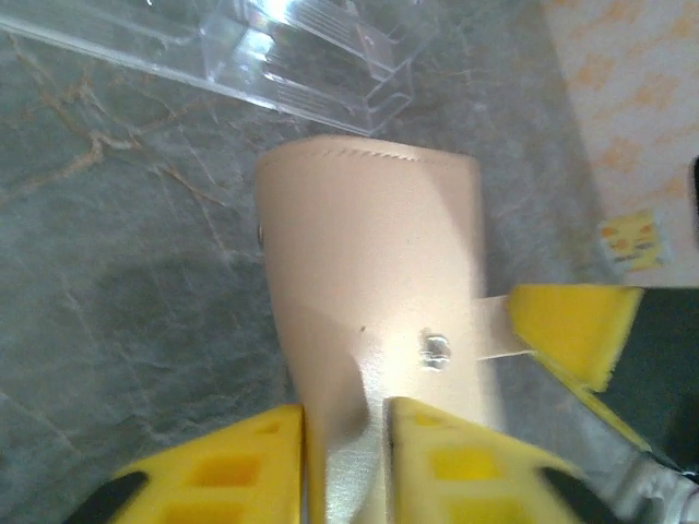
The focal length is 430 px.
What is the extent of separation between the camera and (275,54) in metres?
0.196

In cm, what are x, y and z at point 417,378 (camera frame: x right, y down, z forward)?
(1.8, 2.8, 10.4)

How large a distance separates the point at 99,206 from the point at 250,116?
0.246ft

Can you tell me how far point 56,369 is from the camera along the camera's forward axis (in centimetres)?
10.9

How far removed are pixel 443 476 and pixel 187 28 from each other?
0.569ft

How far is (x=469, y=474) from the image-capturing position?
0.234 ft

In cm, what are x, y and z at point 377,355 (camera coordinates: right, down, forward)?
(0.7, 2.1, 9.6)

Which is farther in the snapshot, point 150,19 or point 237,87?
point 237,87

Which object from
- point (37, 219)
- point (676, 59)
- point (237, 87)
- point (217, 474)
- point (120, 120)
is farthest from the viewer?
point (676, 59)

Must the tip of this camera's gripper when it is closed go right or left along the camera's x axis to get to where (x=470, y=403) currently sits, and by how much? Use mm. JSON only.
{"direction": "right", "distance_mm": 34}

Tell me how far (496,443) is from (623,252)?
1.837ft

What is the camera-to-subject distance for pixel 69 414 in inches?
4.28

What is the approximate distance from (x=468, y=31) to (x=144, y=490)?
43.3 cm

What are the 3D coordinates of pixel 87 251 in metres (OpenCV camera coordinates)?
(-0.073, -0.003, 0.121)

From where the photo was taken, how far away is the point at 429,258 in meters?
0.111

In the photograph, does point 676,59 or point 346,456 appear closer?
point 346,456

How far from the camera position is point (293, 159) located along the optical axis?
0.091m

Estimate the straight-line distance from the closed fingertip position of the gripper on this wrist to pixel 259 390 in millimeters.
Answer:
65

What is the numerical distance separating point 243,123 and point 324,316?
113 millimetres

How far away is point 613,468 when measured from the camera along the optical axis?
0.381 meters

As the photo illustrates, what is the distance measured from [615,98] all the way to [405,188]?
70.4 cm

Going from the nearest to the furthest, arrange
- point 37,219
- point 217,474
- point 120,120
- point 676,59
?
point 217,474 → point 37,219 → point 120,120 → point 676,59

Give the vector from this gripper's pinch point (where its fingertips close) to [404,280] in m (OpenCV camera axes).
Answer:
(0.013, -0.031, 0.011)

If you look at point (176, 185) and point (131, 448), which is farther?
point (176, 185)

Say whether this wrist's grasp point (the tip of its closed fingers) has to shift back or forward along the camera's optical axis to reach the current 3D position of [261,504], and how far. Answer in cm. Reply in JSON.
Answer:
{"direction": "back", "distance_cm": 3.7}

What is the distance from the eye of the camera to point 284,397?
6.15 inches

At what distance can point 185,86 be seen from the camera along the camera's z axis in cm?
15.7
